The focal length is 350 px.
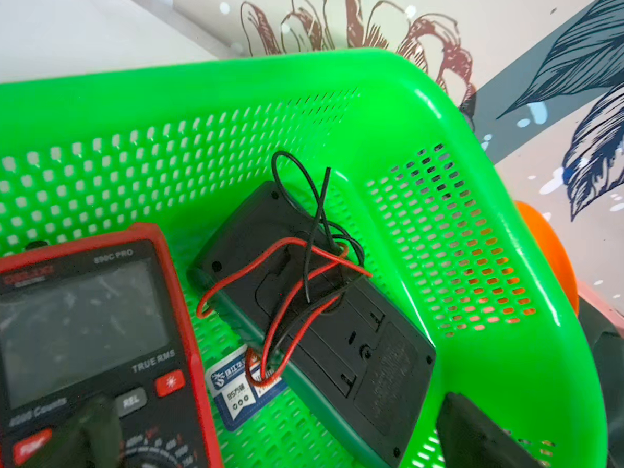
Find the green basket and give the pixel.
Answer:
(164, 84)

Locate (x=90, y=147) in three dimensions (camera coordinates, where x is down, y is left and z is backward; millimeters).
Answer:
(-31, 86, -127)

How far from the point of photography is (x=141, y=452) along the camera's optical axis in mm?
130

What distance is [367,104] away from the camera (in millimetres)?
247

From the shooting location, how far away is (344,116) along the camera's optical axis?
0.822 feet

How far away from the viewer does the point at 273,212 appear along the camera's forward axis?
0.685ft

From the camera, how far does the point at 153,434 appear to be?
135 millimetres

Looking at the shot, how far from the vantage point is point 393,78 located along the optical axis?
235mm

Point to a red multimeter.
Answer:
(79, 328)

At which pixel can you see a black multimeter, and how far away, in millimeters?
[327, 328], 214 millimeters

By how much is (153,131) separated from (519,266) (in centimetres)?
24.4

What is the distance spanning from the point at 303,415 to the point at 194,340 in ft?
0.345

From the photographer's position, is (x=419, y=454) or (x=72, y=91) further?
(x=419, y=454)

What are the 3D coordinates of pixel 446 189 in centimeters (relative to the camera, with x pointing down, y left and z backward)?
(-3.2, -9.8, -26.8)

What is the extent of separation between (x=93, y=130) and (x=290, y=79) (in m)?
0.098

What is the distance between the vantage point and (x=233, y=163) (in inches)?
8.12

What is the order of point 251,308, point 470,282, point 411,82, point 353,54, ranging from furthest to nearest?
point 470,282 > point 411,82 > point 353,54 > point 251,308

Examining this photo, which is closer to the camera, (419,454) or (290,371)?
(290,371)

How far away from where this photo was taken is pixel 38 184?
126mm
